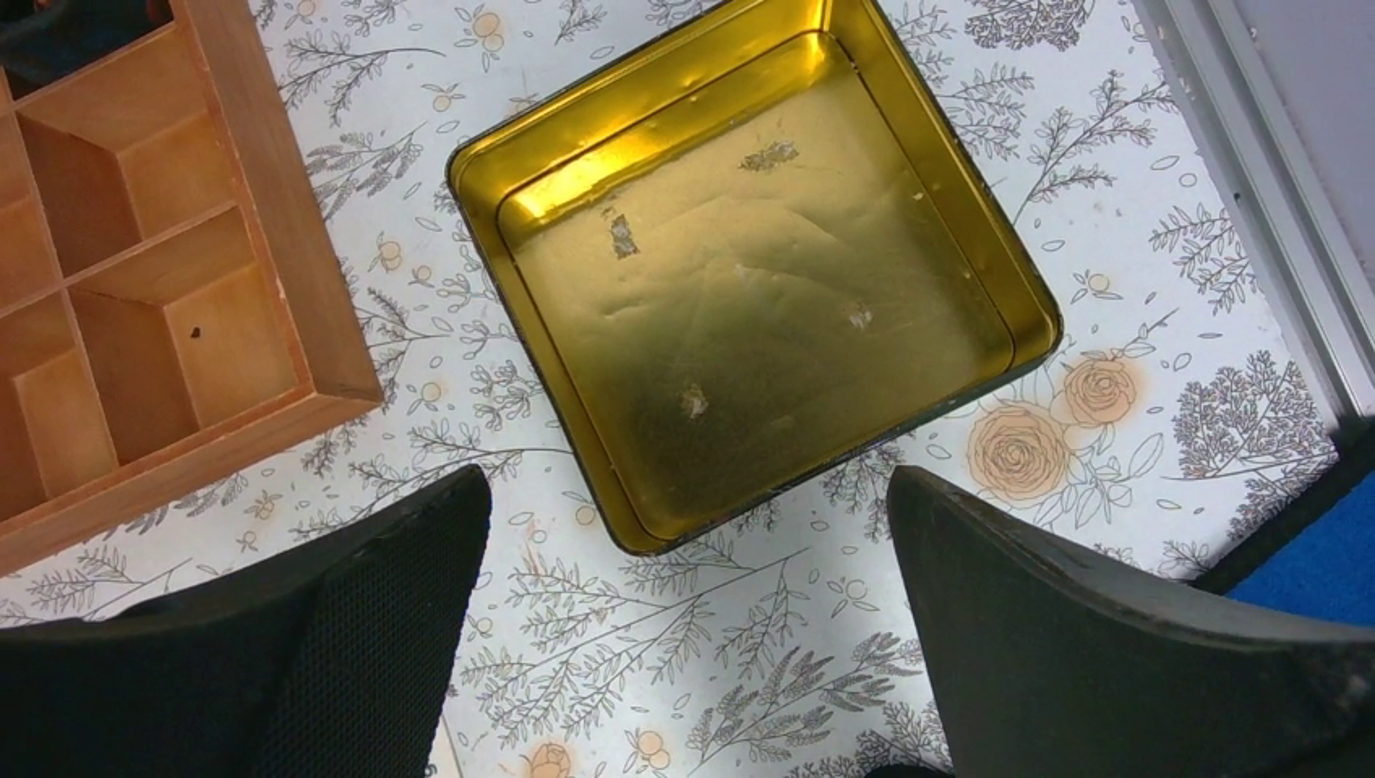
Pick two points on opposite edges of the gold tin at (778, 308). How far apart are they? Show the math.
True size ≈ 17.8 cm
Edge pixels: (648, 45), (850, 454)
Size in pixels = √((850 - 648)² + (454 - 45)²) = 456 px
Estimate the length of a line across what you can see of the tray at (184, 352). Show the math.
True size ≈ 18.1 cm
Edge pixels: (53, 84), (194, 488)
Size in pixels = √((194 - 53)² + (488 - 84)²) = 428 px
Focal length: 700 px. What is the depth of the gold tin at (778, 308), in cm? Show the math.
Depth = focal length · true size / size in pixels = 700 · 17.8 / 456 = 27.3 cm
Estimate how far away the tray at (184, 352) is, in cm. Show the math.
Depth = focal length · true size / size in pixels = 700 · 18.1 / 428 = 29.6 cm
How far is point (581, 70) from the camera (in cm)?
31.6
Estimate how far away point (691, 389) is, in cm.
29.3
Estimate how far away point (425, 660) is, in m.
0.11
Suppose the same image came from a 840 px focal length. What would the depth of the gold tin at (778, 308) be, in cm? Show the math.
Depth = focal length · true size / size in pixels = 840 · 17.8 / 456 = 32.8 cm
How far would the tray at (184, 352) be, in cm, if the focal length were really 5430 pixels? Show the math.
Depth = focal length · true size / size in pixels = 5430 · 18.1 / 428 = 229.6 cm
